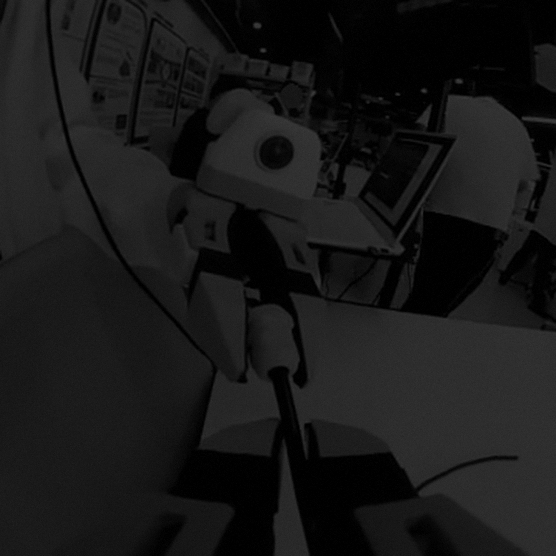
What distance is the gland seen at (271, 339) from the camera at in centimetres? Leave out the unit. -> 13.1
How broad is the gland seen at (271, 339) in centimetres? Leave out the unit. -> 1.9
